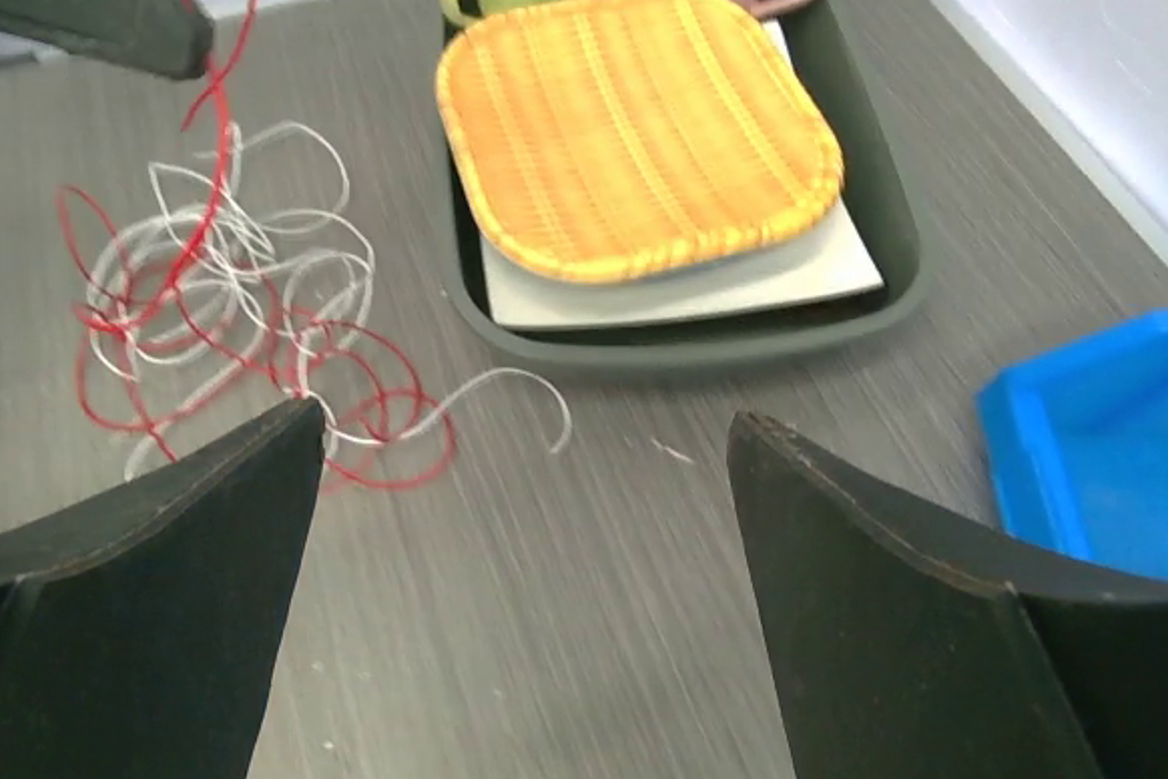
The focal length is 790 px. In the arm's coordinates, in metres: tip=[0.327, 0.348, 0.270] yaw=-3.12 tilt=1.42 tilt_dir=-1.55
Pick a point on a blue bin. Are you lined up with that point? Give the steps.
Blue bin: at (1080, 416)
Going straight down, the gripper lands at: (522, 653)
Error right in the picture ≈ 0.274 m
Error up in the picture ≈ 0.103 m
Picture right, in the arm's axes = (cos(yaw), sin(yaw)) = (cos(-3.12), sin(-3.12)) = (-1.000, -0.022)
Picture up, in the arm's axes = (-sin(yaw), cos(yaw)) = (0.022, -1.000)
Move = error right × picture right + error up × picture up = 0.274 × (-1.000, -0.022) + 0.103 × (0.022, -1.000) = (-0.272, -0.109) m
Target = tip + move = (0.327, 0.348) + (-0.272, -0.109) = (0.055, 0.239) m
Distance to move = √((-0.272)² + (-0.109)²) = 0.293 m
Lined up (within 0.02 m)? 0.293 ≥ 0.02, so no
